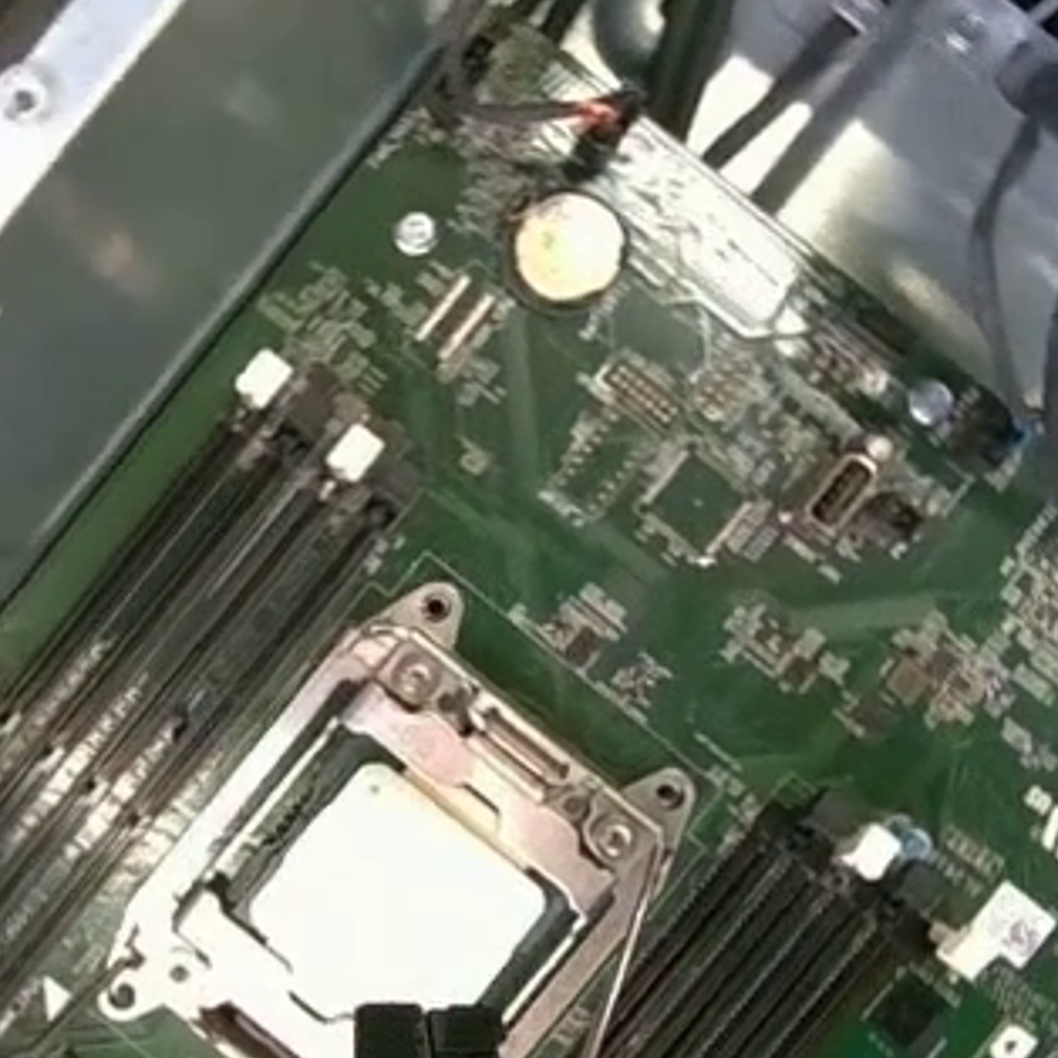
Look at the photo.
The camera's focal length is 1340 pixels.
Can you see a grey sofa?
Nope.
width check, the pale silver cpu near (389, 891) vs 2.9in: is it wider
Nope.
